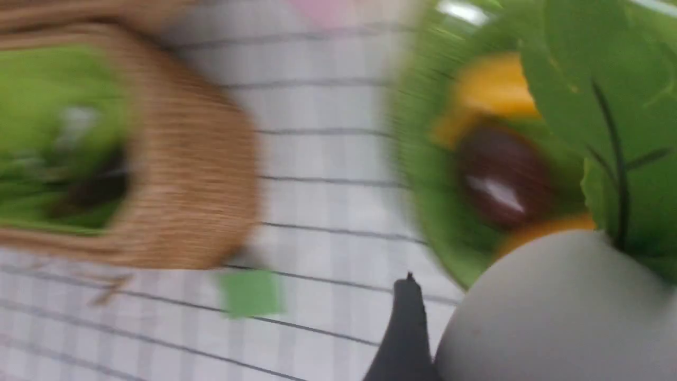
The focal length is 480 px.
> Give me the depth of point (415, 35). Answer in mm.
Point (415, 35) sits about 361 millimeters away.
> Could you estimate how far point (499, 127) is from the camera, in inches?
Looks like 11.8 inches.
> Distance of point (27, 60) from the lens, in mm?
It's about 371 millimeters away.
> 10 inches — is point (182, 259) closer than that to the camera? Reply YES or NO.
NO
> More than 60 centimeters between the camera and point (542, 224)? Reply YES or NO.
NO
